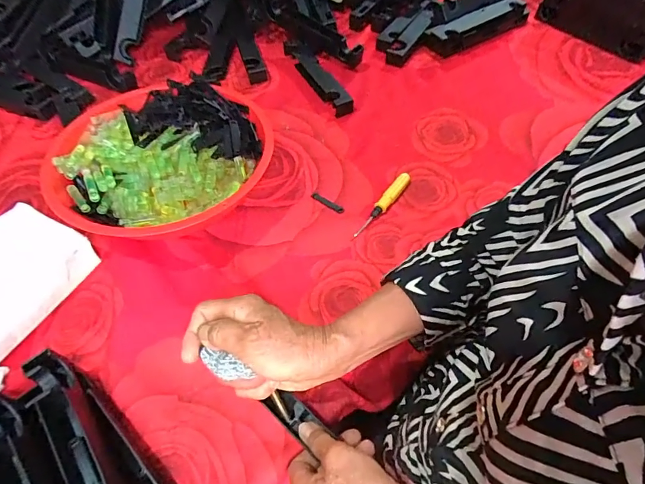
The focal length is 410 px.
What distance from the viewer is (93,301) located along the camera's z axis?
1.407 ft

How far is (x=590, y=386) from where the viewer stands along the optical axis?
0.572 ft

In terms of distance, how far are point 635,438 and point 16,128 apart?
0.780 meters

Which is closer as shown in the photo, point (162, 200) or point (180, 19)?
point (162, 200)

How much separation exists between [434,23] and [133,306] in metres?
0.676

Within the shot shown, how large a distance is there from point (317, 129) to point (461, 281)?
0.347 meters

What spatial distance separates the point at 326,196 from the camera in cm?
52.0

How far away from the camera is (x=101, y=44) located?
0.675 m

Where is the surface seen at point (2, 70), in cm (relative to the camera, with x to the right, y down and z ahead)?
(-52.7, -28.2, 66.8)

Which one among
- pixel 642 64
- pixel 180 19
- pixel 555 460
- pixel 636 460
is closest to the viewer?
pixel 636 460

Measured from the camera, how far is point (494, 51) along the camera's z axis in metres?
0.712

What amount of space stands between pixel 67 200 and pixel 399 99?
0.475 m

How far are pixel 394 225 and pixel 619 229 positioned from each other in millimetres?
296

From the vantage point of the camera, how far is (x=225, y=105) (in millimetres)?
514

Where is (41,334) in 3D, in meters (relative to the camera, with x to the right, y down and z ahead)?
(-0.283, 0.093, 0.408)

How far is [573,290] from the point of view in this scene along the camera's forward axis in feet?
0.700

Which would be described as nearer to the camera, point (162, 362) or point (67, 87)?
point (162, 362)

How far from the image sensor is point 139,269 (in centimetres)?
43.3

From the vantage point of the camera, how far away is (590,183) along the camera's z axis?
0.241m

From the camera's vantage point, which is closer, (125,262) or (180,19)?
(125,262)

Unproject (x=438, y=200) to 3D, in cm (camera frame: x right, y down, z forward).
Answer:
(14.7, -5.2, 51.6)

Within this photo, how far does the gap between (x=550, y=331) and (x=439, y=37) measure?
23.15 inches

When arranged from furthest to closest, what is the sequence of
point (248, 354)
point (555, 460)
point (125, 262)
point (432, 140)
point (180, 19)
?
point (180, 19) > point (432, 140) > point (125, 262) > point (248, 354) > point (555, 460)
